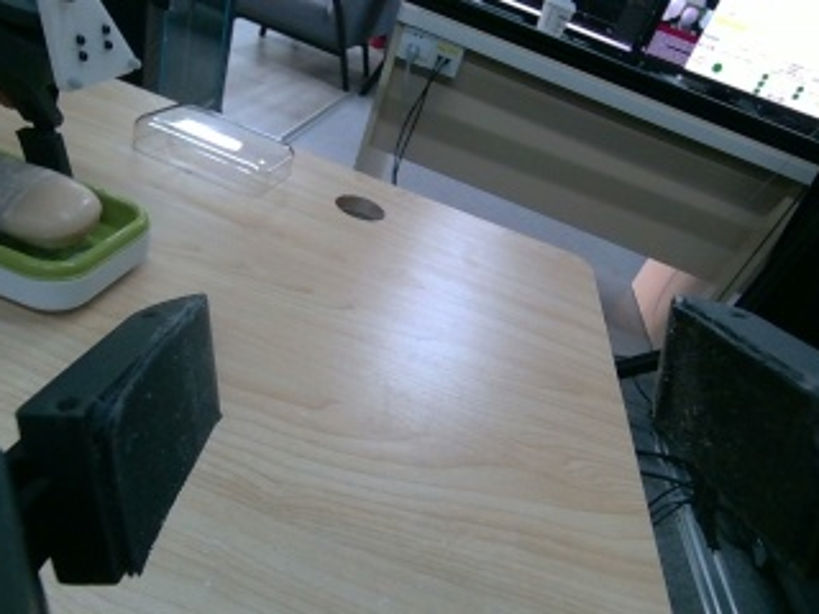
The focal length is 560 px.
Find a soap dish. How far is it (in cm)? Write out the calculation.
Pixel: (182, 134)
Endpoints: (141, 117), (285, 177)
Size in the image = √((285 − 141)² + (177 − 117)²) = 156 px
Physical size ≈ 13.3 cm
Depth = focal length × physical size / size in the image = 560 × 13.3 / 156 = 47.7 cm
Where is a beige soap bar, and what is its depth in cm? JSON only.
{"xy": [47, 208], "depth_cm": 30.4}
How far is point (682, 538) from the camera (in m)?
1.297
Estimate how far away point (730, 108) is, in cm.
121.9
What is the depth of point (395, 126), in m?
1.486
